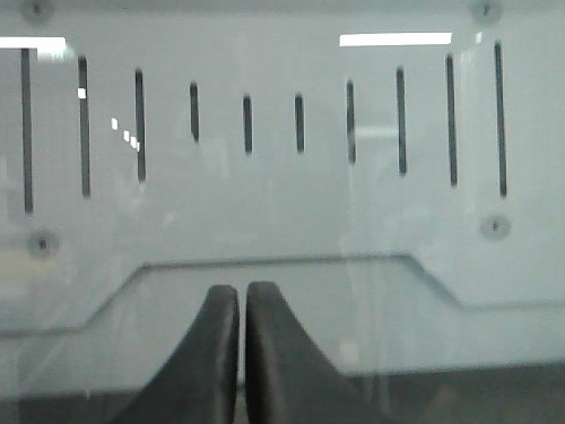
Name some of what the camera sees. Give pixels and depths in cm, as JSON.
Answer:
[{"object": "slotted back panel", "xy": [255, 159], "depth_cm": 102.8}]

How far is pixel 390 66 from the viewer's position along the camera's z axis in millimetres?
1065

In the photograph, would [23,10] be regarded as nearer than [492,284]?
Yes

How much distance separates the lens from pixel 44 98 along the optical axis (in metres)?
0.956

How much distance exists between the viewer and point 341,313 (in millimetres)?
1087

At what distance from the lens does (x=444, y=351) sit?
1.127 metres

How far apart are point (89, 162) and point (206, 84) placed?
252 millimetres

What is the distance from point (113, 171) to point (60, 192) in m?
0.100

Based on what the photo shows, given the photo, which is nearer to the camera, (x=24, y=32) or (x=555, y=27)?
(x=24, y=32)

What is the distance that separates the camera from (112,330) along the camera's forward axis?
1.020m

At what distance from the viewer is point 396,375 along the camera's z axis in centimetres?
110.4

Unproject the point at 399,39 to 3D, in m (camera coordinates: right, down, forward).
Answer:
(0.220, -0.328, 1.067)

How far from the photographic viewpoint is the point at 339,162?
41.54 inches

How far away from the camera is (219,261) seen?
3.370 ft

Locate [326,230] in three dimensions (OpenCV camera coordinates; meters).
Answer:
(0.080, 0.034, 1.056)

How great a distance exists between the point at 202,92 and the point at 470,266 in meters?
0.603

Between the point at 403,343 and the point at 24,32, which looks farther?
the point at 403,343

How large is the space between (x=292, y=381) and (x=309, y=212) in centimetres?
96.9
